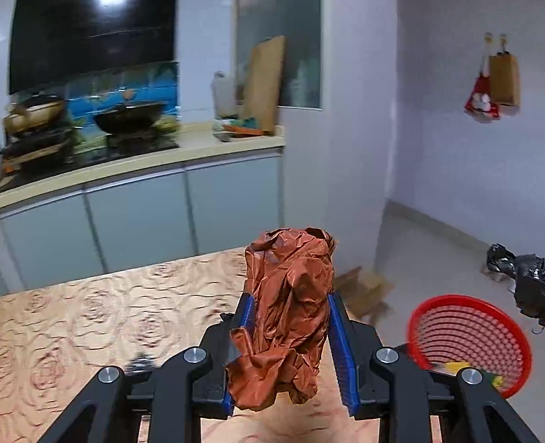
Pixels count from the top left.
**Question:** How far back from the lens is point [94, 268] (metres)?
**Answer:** 0.884 m from the camera.

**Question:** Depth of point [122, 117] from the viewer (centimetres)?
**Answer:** Maybe 88.5 cm.

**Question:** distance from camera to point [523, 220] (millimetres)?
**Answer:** Maybe 1339 mm.

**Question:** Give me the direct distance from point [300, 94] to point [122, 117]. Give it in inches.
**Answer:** About 25.4 in.

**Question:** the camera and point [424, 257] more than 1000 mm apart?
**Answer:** yes

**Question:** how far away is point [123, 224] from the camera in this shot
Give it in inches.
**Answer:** Depth: 35.3 in.

